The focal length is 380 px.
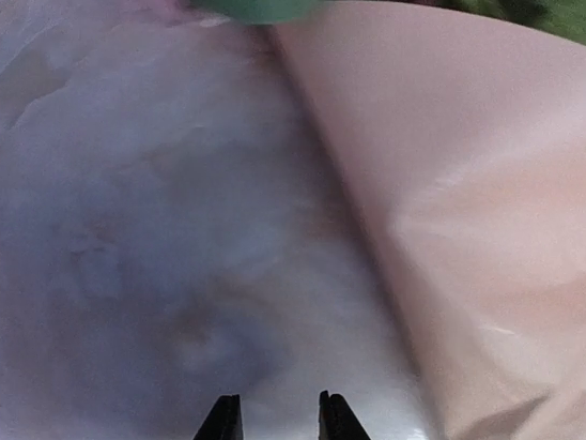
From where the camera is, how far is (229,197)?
0.12 m

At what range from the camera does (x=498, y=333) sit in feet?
0.32

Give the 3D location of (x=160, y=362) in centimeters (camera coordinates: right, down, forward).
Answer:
(-4.3, 4.6, 11.2)

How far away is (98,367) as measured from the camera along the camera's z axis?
0.11m

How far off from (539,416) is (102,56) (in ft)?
0.67

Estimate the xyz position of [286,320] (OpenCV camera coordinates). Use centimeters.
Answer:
(-0.2, 3.2, 11.9)

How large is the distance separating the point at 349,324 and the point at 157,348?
63 millimetres

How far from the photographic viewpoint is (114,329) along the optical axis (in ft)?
0.36

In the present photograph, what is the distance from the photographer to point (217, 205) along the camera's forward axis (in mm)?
120

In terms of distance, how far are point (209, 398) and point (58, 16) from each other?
15.8cm

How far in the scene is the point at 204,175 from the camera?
12.0 cm

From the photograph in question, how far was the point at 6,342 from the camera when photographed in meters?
0.10

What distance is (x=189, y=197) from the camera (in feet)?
0.39

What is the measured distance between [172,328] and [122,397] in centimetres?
3.2

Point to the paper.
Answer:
[489,212]
